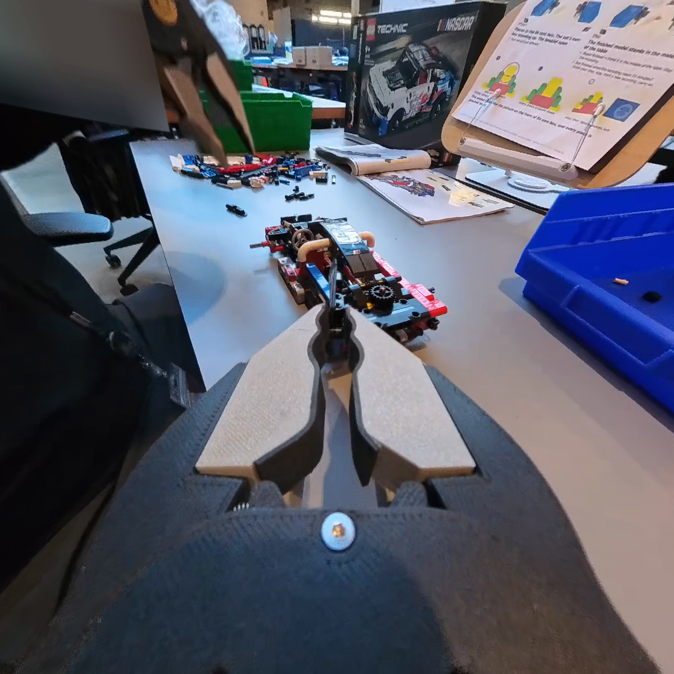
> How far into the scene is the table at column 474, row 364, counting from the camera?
24.0 cm
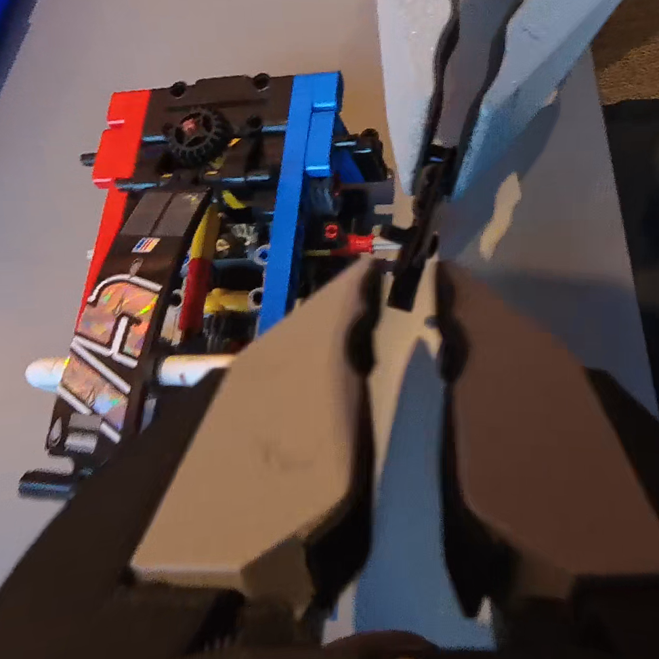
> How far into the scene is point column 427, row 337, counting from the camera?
19.9 cm
